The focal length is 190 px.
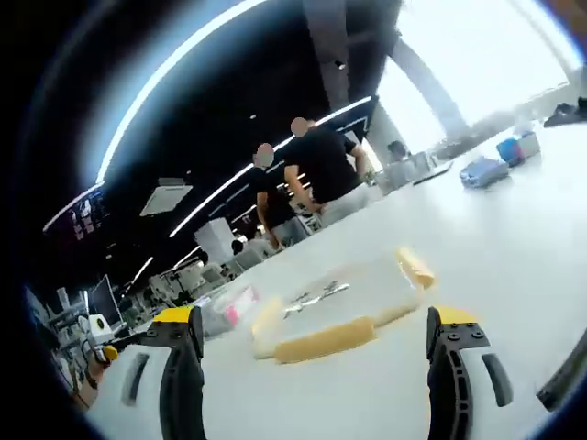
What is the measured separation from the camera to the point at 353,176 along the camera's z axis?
4.977 ft

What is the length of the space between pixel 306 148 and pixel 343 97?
10.250 ft

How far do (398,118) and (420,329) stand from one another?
4.641 m

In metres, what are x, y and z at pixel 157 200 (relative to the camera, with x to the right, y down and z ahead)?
(-2.823, -0.409, 2.649)

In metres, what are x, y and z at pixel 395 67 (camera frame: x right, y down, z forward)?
(1.427, -2.708, 2.337)

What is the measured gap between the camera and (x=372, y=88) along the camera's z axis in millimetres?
3591

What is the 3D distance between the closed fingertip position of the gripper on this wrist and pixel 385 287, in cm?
10.4

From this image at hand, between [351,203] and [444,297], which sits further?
[351,203]

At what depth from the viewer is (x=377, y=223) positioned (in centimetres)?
59.7

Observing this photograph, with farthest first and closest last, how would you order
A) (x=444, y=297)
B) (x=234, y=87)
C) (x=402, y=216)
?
(x=234, y=87), (x=402, y=216), (x=444, y=297)

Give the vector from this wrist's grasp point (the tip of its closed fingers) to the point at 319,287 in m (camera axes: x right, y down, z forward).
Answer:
(-0.001, 0.050, 0.176)

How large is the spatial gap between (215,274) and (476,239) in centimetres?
371.8

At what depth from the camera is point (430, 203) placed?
1.491ft

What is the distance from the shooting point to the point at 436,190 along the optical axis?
544 millimetres

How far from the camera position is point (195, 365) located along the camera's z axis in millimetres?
53

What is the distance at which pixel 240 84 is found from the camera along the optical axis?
2.042 meters

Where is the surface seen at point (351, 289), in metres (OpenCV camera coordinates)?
(0.051, 0.088, 0.244)

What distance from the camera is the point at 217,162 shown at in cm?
340.3

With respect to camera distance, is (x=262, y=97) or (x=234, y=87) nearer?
(x=234, y=87)

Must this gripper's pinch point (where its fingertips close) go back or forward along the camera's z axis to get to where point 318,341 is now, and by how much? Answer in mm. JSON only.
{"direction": "forward", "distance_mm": 46}

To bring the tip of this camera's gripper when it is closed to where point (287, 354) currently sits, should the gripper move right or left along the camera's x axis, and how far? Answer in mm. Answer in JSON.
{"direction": "left", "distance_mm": 41}

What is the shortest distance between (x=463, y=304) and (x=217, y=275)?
3.698 metres

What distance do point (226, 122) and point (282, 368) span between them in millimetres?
3305

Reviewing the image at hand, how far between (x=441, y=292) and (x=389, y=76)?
4.130 meters

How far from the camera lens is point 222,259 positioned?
4647mm

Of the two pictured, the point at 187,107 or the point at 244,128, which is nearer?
the point at 187,107

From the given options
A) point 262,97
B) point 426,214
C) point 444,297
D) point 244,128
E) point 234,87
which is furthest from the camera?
point 244,128
